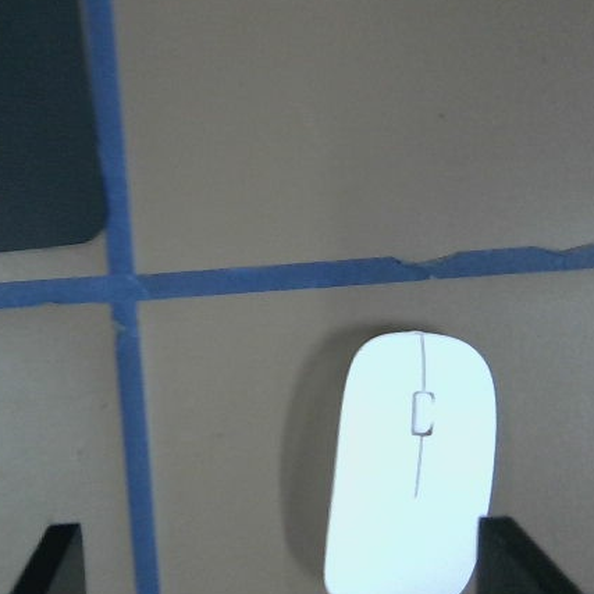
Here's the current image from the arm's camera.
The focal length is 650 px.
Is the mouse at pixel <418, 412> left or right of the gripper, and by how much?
5.7 cm to the right

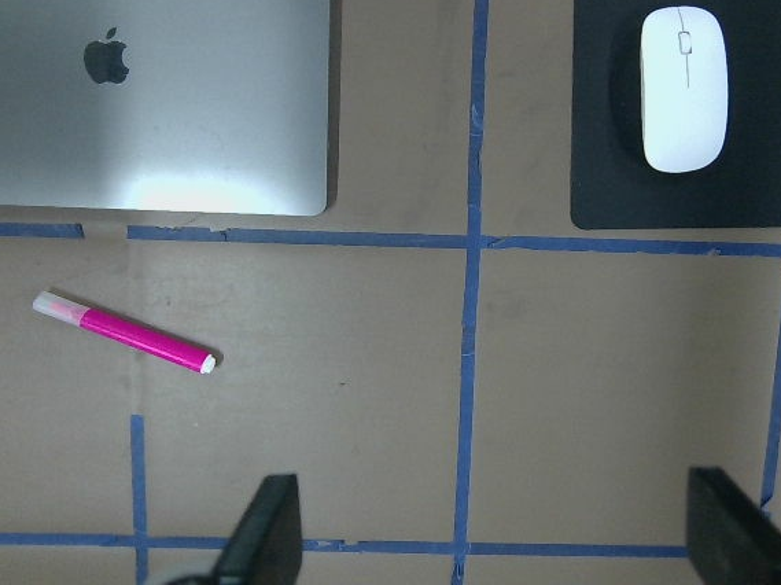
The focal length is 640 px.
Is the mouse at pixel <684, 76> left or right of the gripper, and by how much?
15.1 cm to the right

